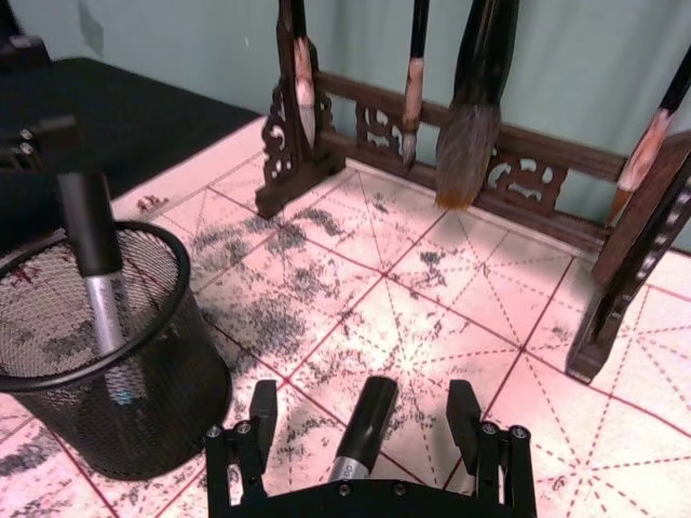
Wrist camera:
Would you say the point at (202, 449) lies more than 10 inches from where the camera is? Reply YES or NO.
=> NO
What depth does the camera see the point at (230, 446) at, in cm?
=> 14.0 centimetres from the camera.
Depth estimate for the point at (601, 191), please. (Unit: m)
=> It's 0.314 metres away.
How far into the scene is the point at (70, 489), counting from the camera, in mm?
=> Around 205 millimetres.
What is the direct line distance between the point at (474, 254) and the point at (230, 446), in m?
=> They're about 0.228 metres apart.
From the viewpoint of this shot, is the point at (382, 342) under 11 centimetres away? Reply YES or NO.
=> NO
